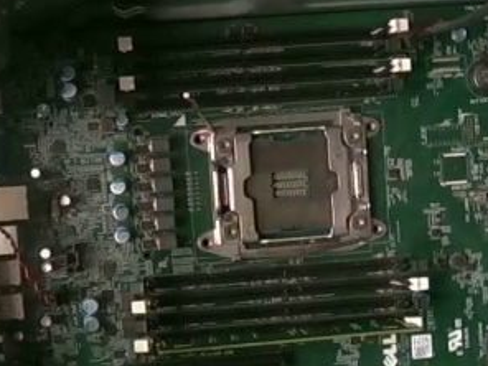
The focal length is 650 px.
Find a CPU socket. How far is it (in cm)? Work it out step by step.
Location: (290, 185)
Edge pixels: (213, 189), (366, 179)
Apparent span = sqrt((366 - 213)**2 + (189 - 179)**2) = 153 px
True span ~ 8.3 cm
Distance = focal length * true span / apparent span = 650 * 8.3 / 153 = 35.3 cm
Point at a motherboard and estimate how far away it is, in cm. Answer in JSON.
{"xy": [279, 215], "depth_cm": 34.9}
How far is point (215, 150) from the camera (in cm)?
34.6
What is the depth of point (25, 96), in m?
0.347
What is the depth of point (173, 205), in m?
0.349
